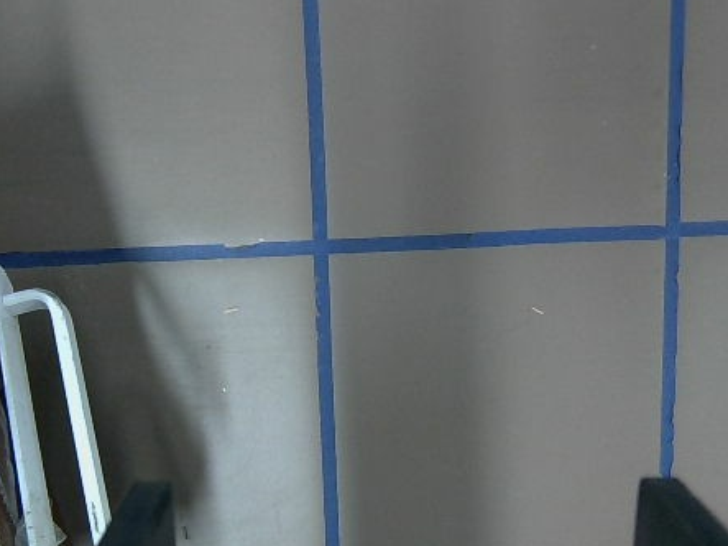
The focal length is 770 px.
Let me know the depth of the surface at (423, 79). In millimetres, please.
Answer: about 498 millimetres
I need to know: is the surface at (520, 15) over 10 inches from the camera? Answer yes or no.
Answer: yes
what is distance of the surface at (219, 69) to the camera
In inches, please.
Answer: about 19.2 inches
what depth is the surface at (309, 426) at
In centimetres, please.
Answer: about 51.3 centimetres
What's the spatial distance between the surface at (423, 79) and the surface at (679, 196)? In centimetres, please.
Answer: about 18.8 centimetres
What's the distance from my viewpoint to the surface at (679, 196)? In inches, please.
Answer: about 20.4 inches
